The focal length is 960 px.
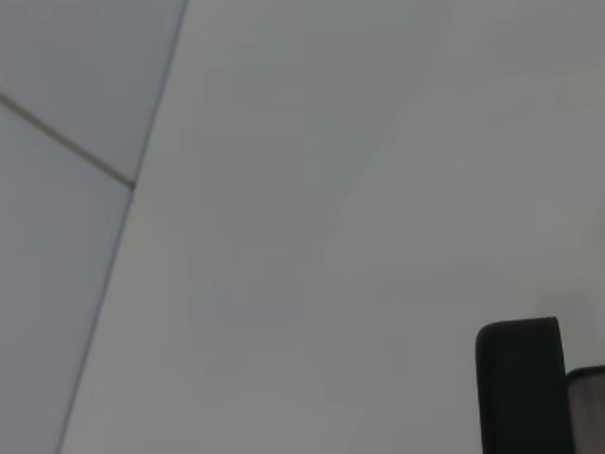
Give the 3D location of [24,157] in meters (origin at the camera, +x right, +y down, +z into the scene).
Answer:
(-0.122, -0.030, 0.425)

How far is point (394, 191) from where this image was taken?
36.9 cm

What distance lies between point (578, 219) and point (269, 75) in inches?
7.21

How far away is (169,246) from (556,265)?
187mm

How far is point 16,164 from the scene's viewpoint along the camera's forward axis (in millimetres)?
420

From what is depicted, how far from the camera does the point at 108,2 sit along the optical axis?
1.572 feet

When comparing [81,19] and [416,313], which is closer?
[416,313]

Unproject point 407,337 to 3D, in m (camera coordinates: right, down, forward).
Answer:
(0.036, 0.038, 0.336)

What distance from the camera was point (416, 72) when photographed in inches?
15.41

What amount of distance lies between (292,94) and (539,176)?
139 mm

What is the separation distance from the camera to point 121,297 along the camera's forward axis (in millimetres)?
438

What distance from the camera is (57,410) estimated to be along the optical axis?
1.366ft

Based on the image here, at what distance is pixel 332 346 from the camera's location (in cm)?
35.4

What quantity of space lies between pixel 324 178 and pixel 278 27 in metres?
0.104

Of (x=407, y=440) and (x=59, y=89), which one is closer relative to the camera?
(x=407, y=440)

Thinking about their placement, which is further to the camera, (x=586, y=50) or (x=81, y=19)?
(x=81, y=19)

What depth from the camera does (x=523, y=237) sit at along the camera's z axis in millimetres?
326

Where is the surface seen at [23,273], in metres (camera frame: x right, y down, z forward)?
(-0.119, 0.020, 0.414)

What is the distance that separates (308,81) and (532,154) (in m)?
0.127

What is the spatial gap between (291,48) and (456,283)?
165 mm

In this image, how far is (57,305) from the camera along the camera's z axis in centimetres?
42.5
